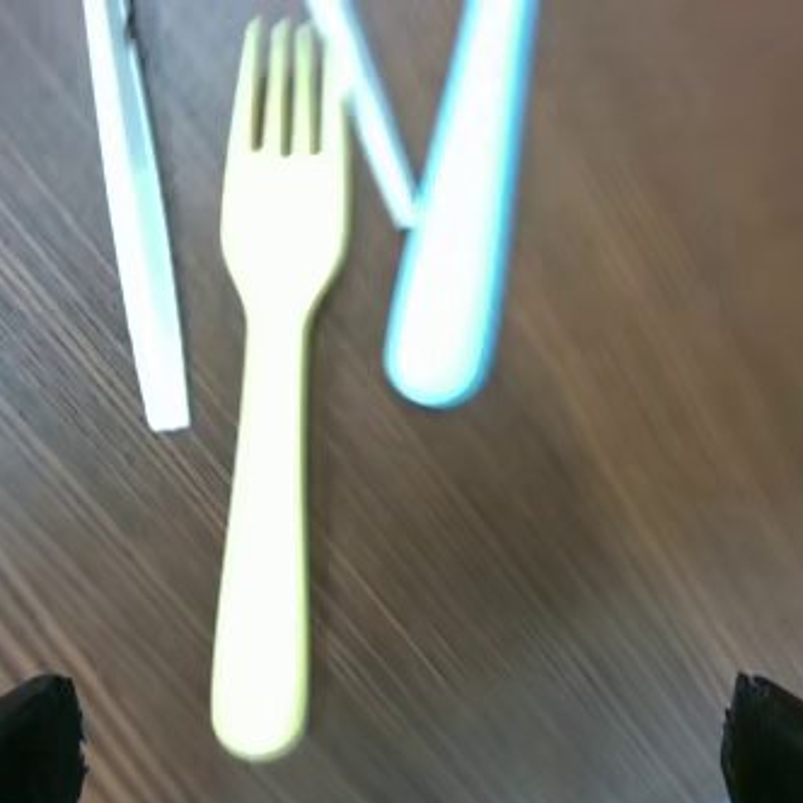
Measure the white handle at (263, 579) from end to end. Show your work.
Real span ≈ 10.3 cm
Edges: (255, 760), (276, 321)
Span in pixels = √((276 - 255)² + (760 - 321)²) = 440 px
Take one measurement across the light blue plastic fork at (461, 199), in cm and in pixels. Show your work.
Real span ≈ 2.0 cm
Edges: (422, 193), (511, 208)
Span in pixels = √((511 - 422)² + (208 - 193)²) = 90 px
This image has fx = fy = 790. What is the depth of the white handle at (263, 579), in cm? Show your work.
Distance = focal length × real span / span in pixels = 790 × 10.3 / 440 = 18.5 cm
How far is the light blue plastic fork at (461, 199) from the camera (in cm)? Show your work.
Distance = focal length × real span / span in pixels = 790 × 2.0 / 90 = 17.6 cm
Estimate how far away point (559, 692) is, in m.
0.197
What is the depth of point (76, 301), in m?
0.170
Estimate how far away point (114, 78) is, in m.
0.162
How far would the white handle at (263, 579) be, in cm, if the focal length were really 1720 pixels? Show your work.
Distance = focal length × real span / span in pixels = 1720 × 10.3 / 440 = 40.3 cm
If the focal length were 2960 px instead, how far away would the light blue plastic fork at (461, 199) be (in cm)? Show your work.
Distance = focal length × real span / span in pixels = 2960 × 2.0 / 90 = 65.8 cm
